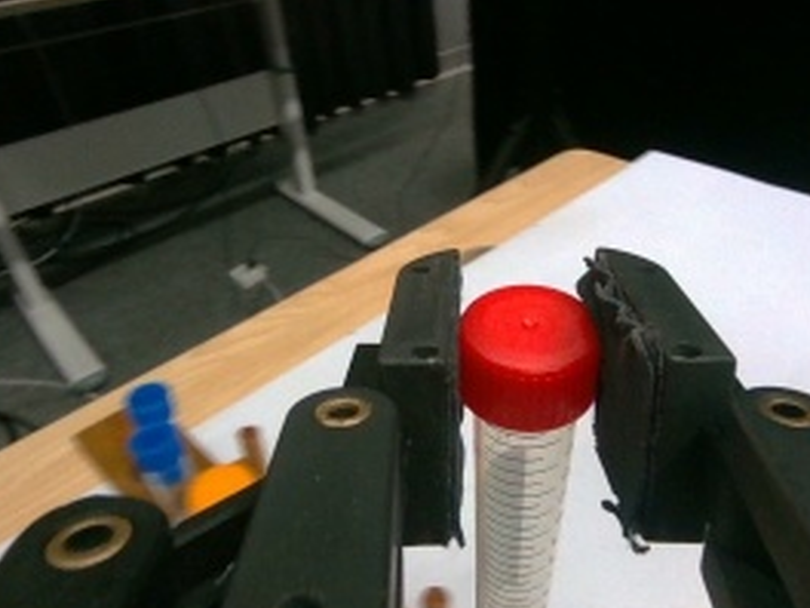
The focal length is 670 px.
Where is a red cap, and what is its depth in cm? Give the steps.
Pixel: (529, 339)
Opposite edges: (529, 287), (529, 431)
Apparent size = 431 - 287 = 144 px
True size ≈ 2.0 cm
Depth = focal length · true size / apparent size = 670 · 2.0 / 144 = 9.3 cm
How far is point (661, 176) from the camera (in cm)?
64.9
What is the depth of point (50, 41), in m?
1.624
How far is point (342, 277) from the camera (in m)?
0.565
